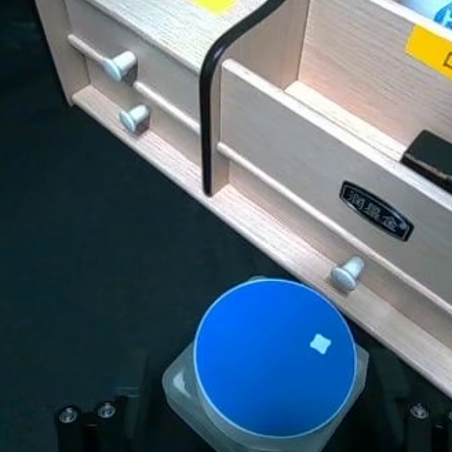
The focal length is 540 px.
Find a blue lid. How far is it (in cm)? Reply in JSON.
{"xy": [274, 350], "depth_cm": 17.9}
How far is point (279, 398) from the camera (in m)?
0.169
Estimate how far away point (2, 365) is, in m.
0.228
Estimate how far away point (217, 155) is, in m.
0.251
